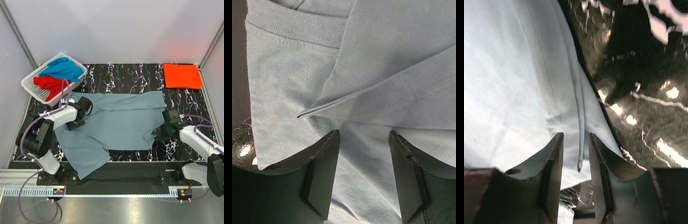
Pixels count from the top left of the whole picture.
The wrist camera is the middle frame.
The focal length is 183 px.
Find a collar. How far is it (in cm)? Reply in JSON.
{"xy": [296, 27], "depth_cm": 13.8}
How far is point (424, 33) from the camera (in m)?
0.12
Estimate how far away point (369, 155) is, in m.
0.16
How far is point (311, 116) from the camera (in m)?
0.15
